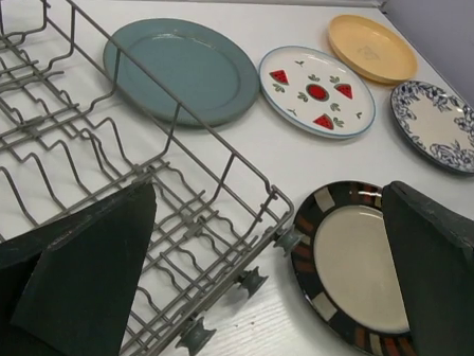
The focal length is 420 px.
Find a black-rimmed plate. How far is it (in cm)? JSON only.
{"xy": [343, 265], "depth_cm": 48.7}
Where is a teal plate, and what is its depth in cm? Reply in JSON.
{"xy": [190, 58], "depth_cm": 62.2}
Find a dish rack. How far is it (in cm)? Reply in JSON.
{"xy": [42, 139], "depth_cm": 45.5}
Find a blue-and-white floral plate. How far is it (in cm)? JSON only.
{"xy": [435, 120], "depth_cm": 75.8}
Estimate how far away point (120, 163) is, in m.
0.471
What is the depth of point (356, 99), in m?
0.709
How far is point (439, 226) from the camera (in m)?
0.096
